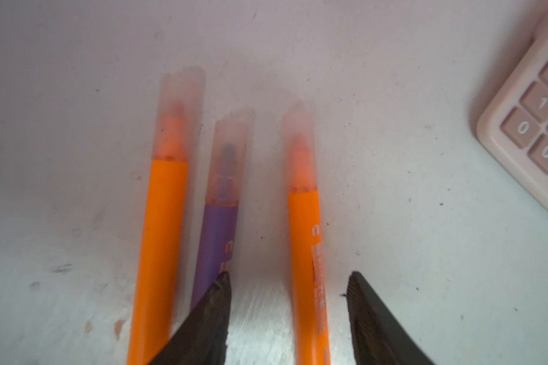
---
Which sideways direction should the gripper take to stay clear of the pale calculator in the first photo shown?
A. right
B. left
B
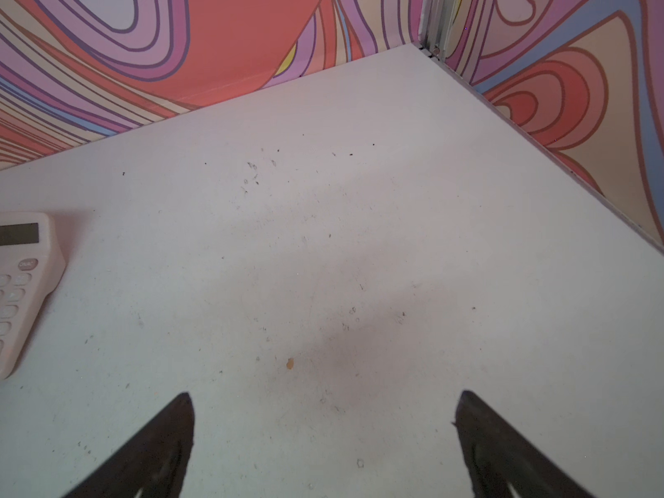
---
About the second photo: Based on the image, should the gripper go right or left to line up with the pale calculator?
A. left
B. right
A
